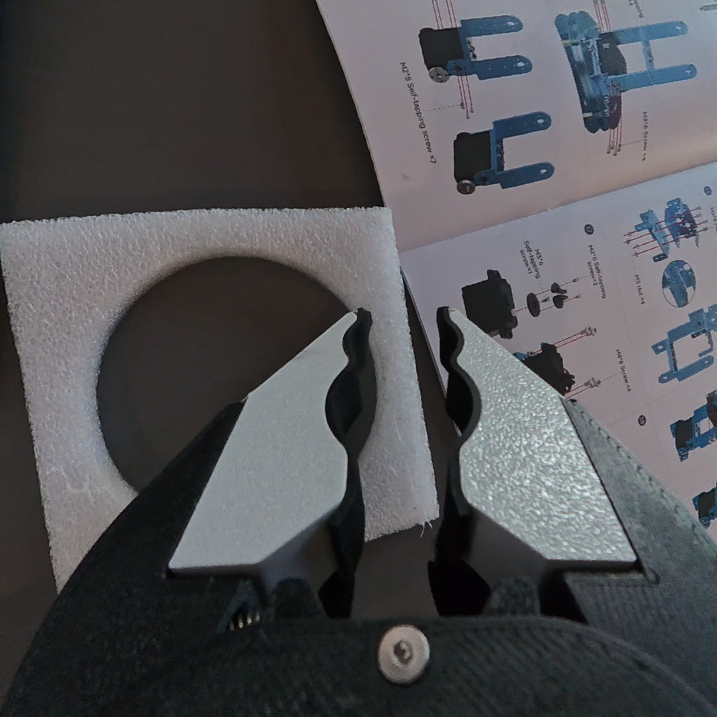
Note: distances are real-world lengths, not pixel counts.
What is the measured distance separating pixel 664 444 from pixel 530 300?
10.4cm

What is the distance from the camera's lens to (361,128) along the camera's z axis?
0.554ft

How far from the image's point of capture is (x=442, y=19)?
0.17m

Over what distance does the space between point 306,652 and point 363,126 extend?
6.38 inches

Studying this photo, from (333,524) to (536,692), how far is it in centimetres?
3.6

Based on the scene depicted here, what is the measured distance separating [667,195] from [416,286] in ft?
0.49

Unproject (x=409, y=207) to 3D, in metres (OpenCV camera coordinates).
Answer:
(0.021, -0.059, 0.167)

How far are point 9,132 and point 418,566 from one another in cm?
20.0

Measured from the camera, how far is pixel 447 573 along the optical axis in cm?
17.0

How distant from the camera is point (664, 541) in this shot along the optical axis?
6.1 centimetres

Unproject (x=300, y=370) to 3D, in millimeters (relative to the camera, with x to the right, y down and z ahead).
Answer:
(-13, 3, 107)

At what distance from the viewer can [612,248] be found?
7.60 inches

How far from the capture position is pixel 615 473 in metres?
0.07

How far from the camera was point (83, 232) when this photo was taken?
0.14 meters

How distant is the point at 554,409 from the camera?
88mm

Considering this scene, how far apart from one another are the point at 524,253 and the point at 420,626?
166mm

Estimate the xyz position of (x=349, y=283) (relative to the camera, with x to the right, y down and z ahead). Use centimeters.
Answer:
(-0.2, -2.8, 16.0)

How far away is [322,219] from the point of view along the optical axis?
0.515ft
